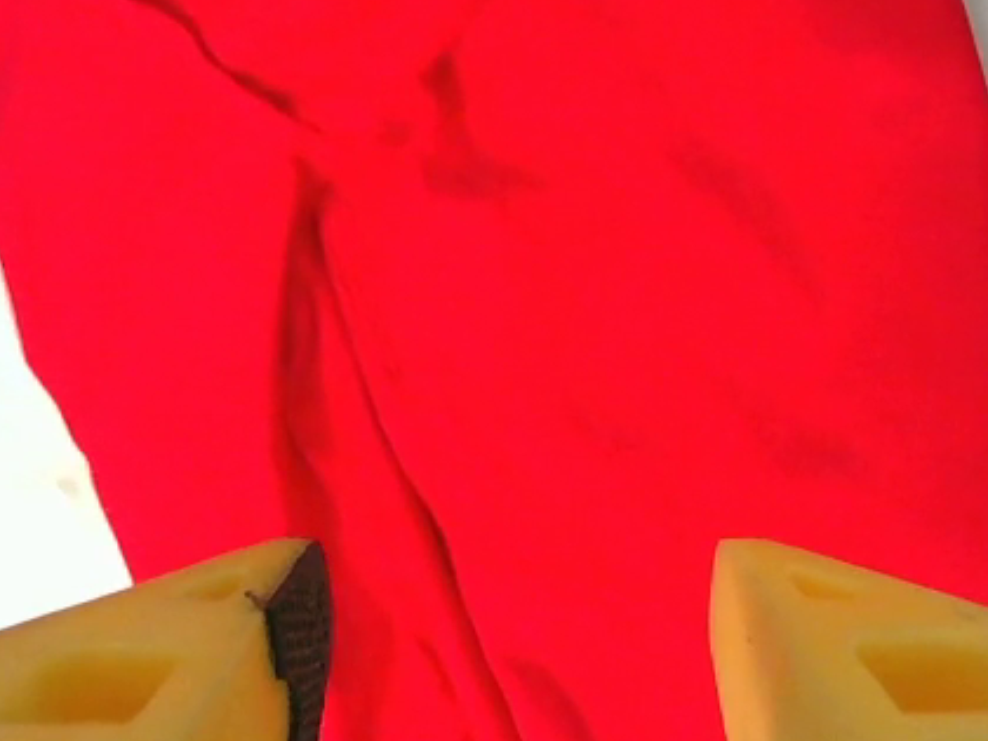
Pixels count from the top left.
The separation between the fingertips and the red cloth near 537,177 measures 9.9 cm.
